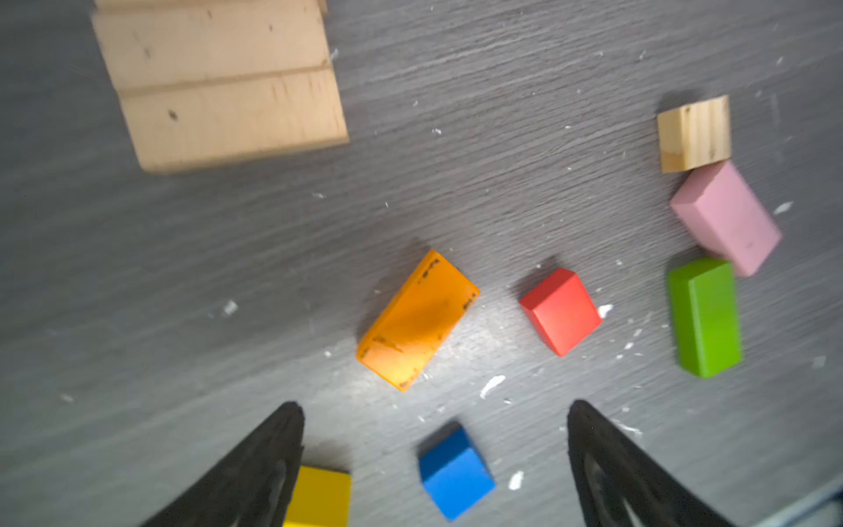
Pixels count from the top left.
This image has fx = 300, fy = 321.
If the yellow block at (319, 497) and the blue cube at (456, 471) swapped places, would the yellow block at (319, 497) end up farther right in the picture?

Yes.

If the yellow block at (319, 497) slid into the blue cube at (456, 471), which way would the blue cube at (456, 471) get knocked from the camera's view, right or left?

Right.

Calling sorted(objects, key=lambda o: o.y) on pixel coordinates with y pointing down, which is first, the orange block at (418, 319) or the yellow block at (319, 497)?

The orange block.

